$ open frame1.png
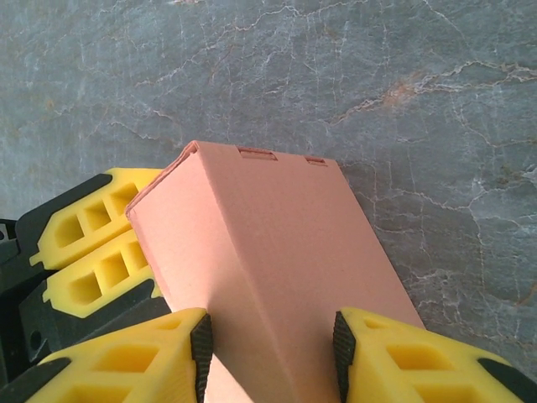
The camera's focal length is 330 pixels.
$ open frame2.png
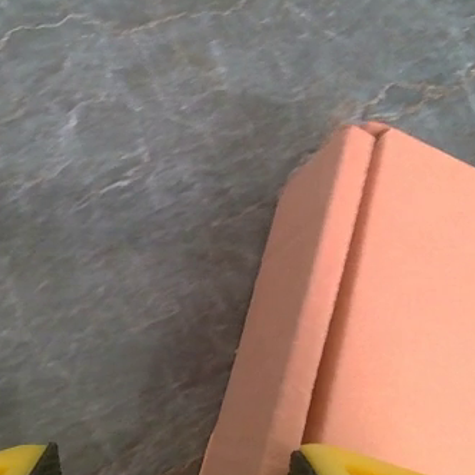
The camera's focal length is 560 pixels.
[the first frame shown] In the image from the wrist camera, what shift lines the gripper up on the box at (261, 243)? 0.1 in to the left / 0.8 in up
